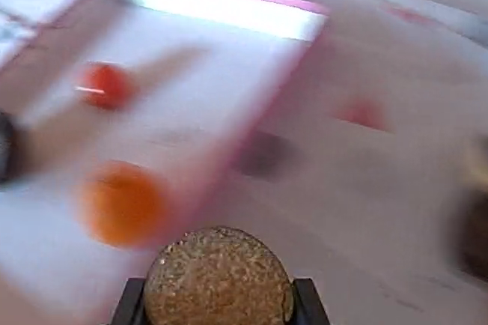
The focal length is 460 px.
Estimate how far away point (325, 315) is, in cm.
9.9
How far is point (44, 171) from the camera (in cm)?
25.9
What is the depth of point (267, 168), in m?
0.239
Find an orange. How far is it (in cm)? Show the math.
Location: (122, 201)
Edge pixels: (123, 162), (123, 246)
Apparent span = 246 - 162 = 84 px
True span ≈ 3.9 cm
Depth = focal length × true span / apparent span = 460 × 3.9 / 84 = 21.4 cm
